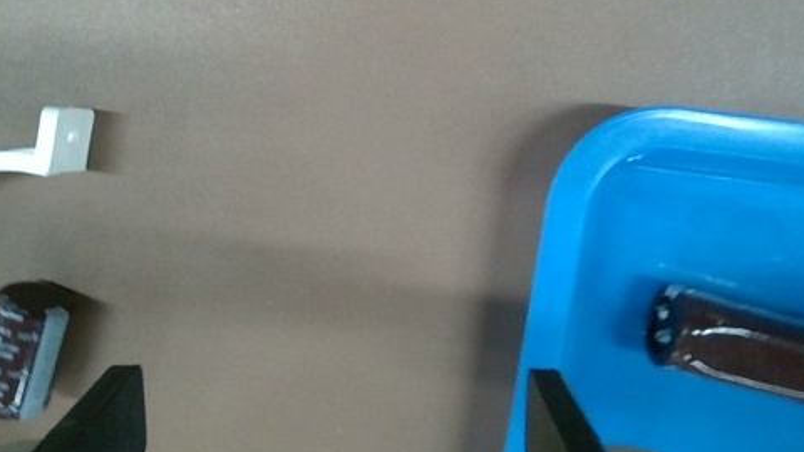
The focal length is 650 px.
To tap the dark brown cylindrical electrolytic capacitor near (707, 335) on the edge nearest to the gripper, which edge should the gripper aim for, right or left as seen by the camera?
left

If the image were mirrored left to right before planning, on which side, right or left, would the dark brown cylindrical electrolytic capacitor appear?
left

